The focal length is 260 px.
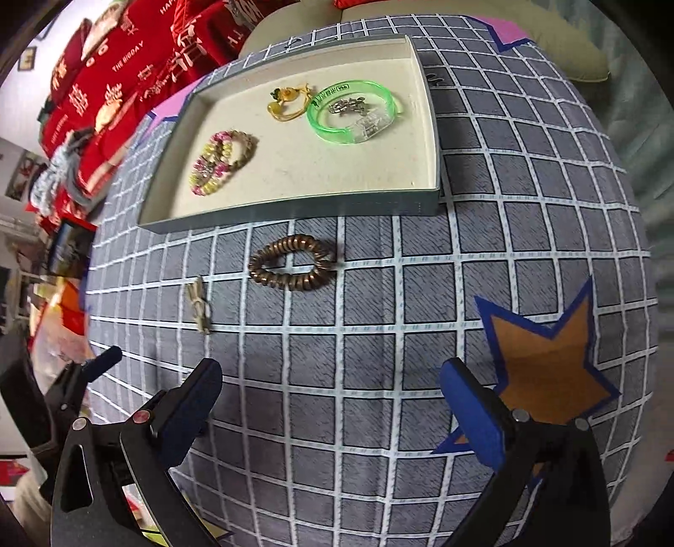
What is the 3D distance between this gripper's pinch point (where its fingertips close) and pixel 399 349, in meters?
0.05

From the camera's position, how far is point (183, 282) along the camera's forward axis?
0.737ft

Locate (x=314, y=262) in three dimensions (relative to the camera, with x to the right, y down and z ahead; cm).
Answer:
(-1.1, -1.8, 18.4)

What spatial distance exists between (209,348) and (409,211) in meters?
0.19

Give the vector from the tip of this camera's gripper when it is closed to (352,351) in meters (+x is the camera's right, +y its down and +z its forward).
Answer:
(0.013, 0.005, 0.036)

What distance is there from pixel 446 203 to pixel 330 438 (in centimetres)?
18.3

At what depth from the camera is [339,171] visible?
0.616ft

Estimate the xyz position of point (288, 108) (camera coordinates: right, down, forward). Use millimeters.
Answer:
(-43, -185, 219)

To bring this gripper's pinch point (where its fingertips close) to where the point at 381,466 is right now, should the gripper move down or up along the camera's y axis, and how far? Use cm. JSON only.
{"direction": "down", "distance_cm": 8.6}

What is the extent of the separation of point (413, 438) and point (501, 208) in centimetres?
16.9

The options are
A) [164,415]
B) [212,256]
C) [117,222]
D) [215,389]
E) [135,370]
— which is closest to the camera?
[164,415]

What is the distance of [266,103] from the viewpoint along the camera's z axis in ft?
0.77

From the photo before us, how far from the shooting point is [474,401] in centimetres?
7.5

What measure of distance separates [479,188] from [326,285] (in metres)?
0.13

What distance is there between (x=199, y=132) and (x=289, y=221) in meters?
0.22

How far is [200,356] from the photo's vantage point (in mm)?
205

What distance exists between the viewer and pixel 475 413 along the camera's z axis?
0.07 meters

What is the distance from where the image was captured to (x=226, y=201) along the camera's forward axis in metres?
0.22

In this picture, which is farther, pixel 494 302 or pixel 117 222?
pixel 117 222

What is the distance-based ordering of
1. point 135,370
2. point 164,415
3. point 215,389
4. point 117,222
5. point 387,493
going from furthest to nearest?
point 117,222, point 135,370, point 387,493, point 215,389, point 164,415

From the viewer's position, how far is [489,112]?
0.16m

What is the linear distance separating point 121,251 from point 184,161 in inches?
6.36

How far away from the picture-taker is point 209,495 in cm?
18.2

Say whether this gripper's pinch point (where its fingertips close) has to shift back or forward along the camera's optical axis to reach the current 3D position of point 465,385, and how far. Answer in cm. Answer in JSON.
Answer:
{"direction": "back", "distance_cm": 4.6}

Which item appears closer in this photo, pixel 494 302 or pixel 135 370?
pixel 494 302

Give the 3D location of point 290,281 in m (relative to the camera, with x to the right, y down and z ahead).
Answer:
(-0.027, -0.004, 0.176)

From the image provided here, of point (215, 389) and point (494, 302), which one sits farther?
point (494, 302)
